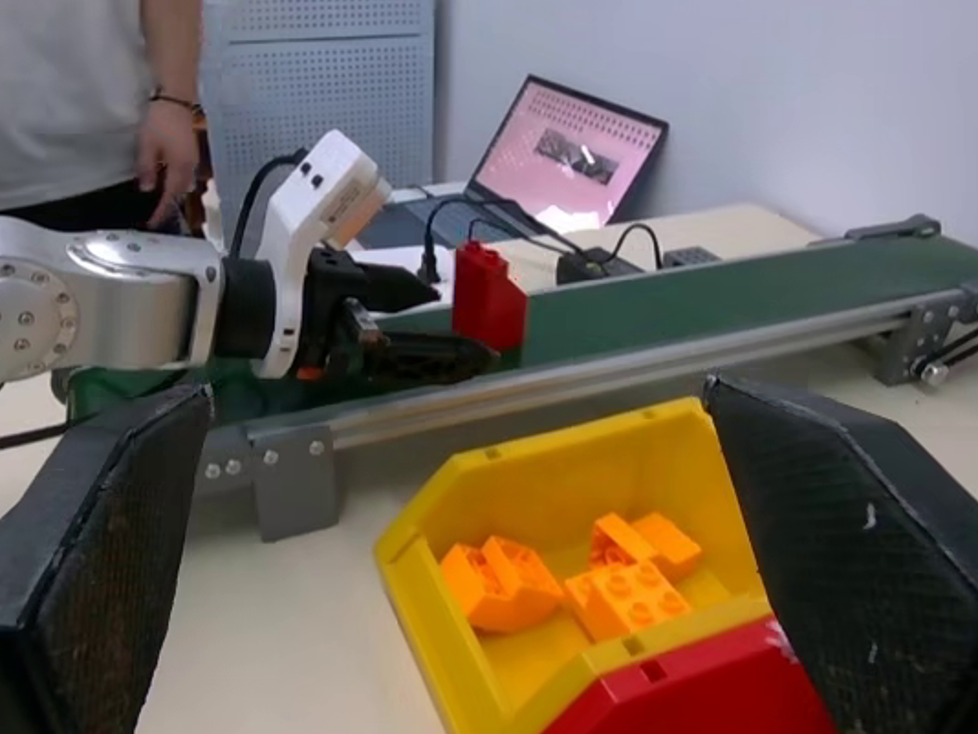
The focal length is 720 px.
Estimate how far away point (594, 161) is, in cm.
101.6
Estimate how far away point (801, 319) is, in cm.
46.7
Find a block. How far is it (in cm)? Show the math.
Position in the image: (614, 599)
Edge pixels: (574, 613), (668, 582)
Apparent span = sqrt((668 - 574)**2 + (613 - 582)**2) = 99 px
True span ~ 4.5 cm
Distance = focal length * true span / apparent span = 720 * 4.5 / 99 = 32.7 cm
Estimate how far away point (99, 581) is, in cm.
6.6
